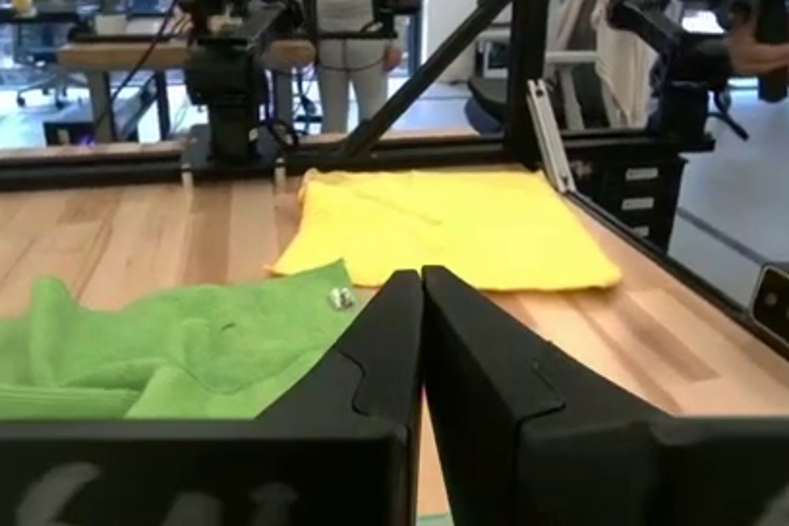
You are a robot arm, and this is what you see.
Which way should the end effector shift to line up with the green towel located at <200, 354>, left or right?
left

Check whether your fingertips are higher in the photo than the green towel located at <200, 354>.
yes

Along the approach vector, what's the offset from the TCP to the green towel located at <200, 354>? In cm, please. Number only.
24.6

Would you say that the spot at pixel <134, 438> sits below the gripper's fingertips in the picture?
yes

